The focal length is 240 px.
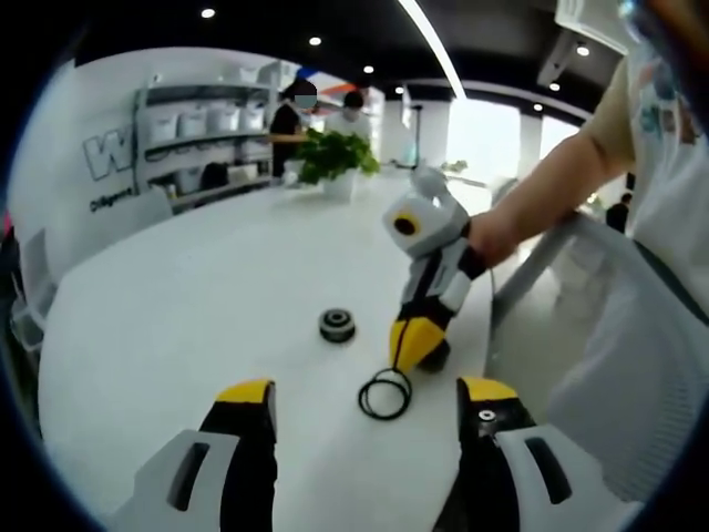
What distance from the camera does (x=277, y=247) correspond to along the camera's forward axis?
1.583 ft

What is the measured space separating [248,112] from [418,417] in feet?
8.43

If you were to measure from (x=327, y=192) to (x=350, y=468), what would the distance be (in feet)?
3.05

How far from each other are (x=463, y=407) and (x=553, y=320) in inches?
9.54

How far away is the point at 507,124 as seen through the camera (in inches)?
139.88

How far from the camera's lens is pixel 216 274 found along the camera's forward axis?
0.38 meters

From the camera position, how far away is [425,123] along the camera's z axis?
4.32 metres

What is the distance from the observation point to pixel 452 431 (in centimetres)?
15.9

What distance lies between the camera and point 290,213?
725 mm

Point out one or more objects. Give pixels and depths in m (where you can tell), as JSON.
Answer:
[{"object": "rings", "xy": [384, 392]}, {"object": "wheel", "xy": [338, 324], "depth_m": 0.256}]

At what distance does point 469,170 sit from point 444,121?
1216 mm

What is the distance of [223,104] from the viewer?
1.78m

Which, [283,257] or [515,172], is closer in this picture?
[283,257]

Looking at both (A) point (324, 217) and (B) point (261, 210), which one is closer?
(A) point (324, 217)

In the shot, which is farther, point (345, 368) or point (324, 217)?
point (324, 217)

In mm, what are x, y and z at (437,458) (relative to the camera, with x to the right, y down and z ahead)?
(60, 148, 139)

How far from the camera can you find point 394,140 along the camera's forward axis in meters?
4.45

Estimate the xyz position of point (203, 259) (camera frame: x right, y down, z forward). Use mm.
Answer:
(-343, -28, 426)
